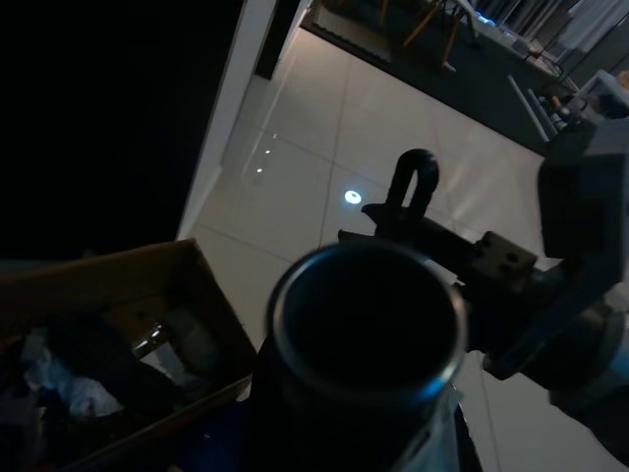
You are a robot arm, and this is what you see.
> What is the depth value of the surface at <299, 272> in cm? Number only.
7.9
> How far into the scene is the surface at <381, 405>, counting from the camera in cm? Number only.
6.5
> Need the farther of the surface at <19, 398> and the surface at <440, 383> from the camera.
surface at <19, 398>
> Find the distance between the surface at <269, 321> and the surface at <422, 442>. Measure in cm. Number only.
3.9
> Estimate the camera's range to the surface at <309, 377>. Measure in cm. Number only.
6.6
